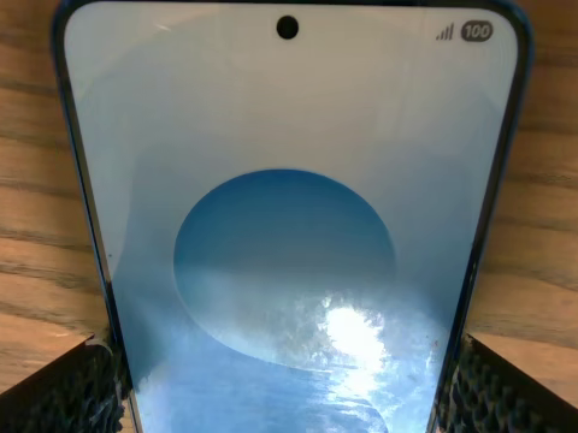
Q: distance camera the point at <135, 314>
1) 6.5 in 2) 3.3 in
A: 2
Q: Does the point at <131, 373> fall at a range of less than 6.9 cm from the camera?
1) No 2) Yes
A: 1
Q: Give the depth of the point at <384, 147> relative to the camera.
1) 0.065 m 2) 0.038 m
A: 1
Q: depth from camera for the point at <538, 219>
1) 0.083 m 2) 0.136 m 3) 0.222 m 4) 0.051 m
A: 1
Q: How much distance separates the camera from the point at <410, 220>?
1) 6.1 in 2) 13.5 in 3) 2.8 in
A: 3
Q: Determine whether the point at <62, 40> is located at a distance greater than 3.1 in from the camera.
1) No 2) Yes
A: 1
